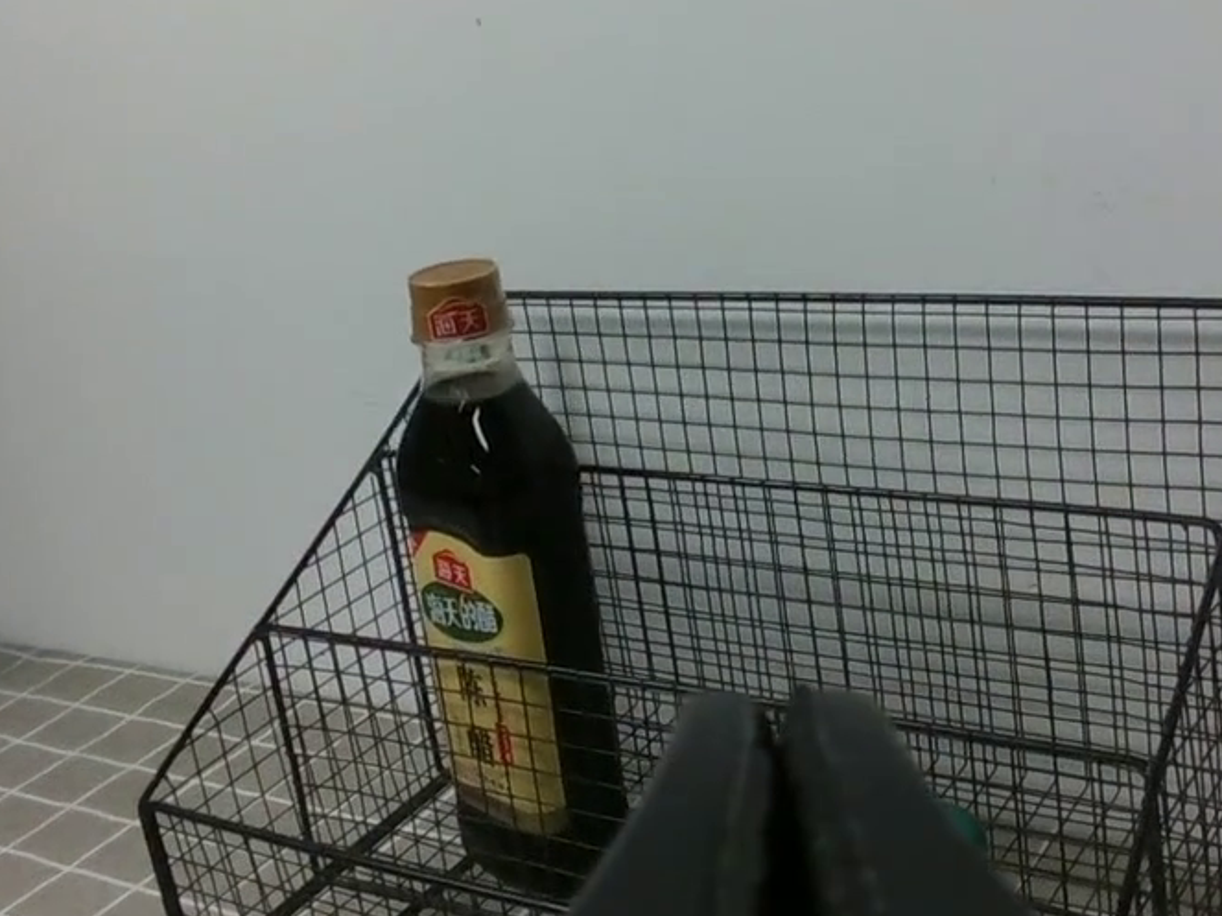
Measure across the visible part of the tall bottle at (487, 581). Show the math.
True size ≈ 6.4 cm
Edges: (417, 595), (589, 563)
Apparent size = √((589 − 417)² + (595 − 563)²) = 175 px
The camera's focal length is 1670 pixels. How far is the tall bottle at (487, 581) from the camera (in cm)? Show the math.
Depth = focal length × true size ÷ apparent size = 1670 × 6.4 ÷ 175 = 61.1 cm
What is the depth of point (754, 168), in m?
0.60
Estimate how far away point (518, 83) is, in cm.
63.8
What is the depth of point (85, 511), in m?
0.86
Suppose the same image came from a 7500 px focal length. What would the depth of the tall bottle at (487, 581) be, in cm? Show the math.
Depth = focal length × true size ÷ apparent size = 7500 × 6.4 ÷ 175 = 274.3 cm
